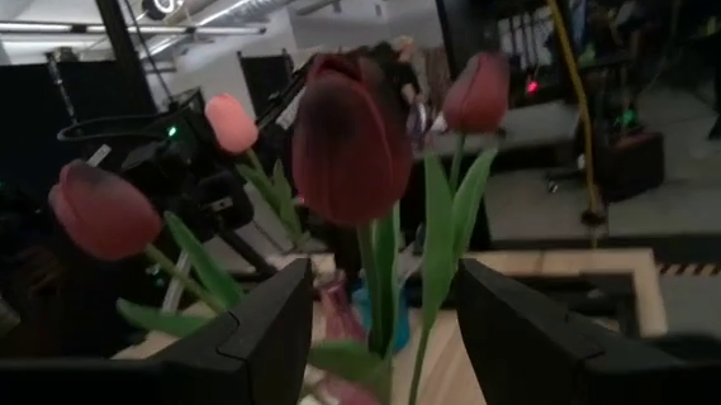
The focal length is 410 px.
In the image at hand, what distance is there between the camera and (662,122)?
3.431 m

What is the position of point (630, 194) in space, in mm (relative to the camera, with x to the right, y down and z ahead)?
(1921, -59, 2977)

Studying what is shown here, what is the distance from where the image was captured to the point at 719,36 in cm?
333.1

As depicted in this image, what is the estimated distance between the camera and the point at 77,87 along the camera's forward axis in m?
2.092

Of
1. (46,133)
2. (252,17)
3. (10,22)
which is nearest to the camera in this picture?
(46,133)

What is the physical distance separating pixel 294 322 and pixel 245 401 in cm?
2.5

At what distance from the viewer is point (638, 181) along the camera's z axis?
297.0 centimetres

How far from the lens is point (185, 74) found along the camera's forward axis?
4.803 metres

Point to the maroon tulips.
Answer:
(347, 141)

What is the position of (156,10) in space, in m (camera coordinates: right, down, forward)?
(-2.295, -2.157, 4.535)

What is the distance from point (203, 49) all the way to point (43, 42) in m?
1.633

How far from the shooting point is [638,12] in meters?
3.262

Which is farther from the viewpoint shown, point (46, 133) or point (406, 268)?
point (46, 133)

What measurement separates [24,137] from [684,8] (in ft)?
14.738

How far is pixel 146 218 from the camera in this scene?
6.82 inches

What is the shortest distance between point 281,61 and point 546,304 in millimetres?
4081

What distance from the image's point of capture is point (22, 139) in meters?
1.811

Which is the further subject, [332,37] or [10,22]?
[332,37]
